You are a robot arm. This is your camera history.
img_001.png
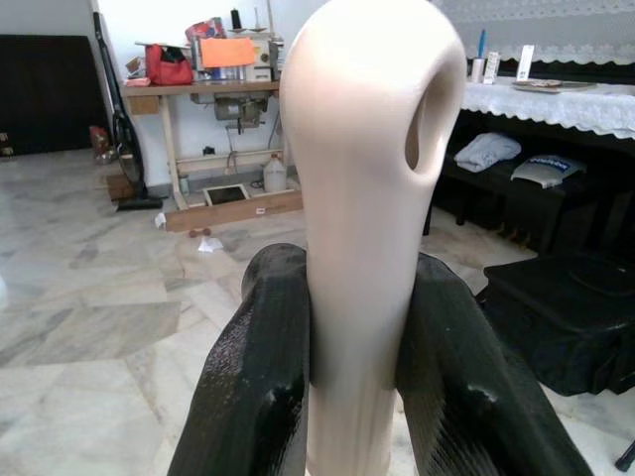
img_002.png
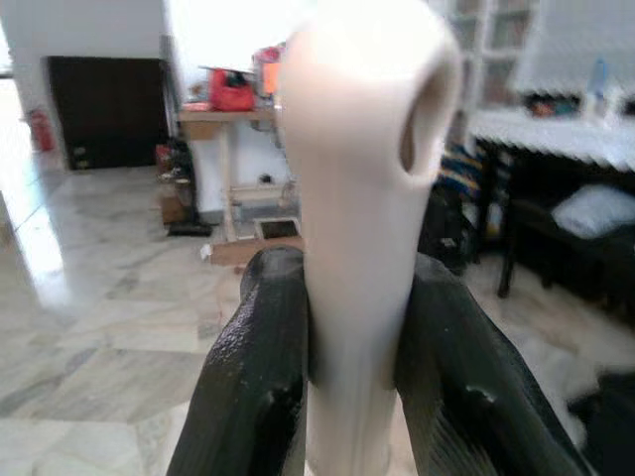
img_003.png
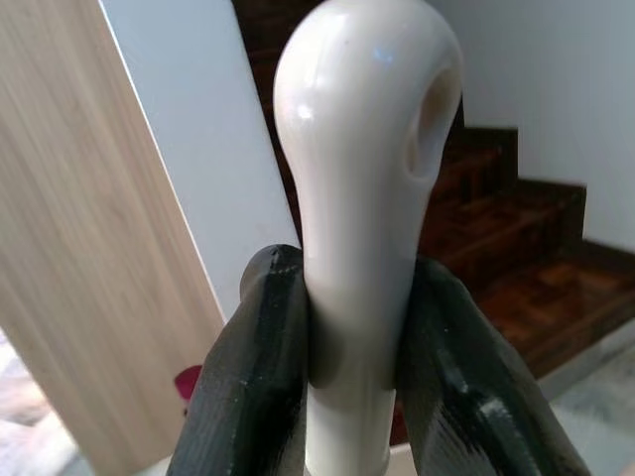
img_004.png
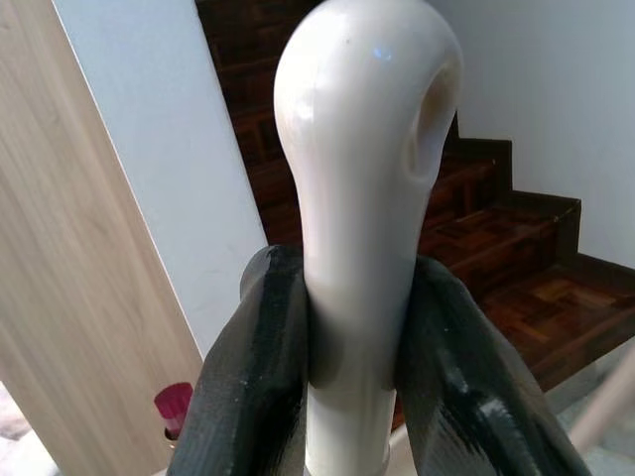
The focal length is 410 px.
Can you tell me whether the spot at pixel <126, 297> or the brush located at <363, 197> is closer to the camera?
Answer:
brush located at <363, 197>
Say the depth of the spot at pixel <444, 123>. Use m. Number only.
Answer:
0.066
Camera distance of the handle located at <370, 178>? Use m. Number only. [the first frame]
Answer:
0.061
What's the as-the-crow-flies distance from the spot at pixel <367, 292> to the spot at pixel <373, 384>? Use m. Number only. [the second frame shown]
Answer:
0.026
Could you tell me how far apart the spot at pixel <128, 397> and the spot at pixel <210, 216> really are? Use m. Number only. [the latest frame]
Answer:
0.719
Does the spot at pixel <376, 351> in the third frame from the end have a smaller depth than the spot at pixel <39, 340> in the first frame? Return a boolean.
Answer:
true
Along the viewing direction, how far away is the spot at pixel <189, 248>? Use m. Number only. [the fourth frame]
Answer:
0.560
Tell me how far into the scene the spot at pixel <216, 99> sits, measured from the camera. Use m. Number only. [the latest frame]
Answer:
0.524
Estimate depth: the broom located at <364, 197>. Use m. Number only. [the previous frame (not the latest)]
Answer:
0.062
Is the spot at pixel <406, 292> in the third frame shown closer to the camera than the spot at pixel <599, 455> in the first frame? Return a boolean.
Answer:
true
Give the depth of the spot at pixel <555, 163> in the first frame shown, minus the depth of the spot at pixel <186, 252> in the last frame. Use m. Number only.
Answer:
0.901
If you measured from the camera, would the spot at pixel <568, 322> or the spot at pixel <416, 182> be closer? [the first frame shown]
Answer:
spot at pixel <416, 182>
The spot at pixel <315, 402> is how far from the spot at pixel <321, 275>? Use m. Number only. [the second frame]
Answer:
0.036
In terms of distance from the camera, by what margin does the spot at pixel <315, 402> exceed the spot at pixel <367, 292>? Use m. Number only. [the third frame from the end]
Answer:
0.021
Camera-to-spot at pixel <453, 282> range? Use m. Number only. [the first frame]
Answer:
0.078
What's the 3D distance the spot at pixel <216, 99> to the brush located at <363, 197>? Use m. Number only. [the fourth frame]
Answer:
0.512
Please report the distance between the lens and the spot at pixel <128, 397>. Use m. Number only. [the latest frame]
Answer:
1.021
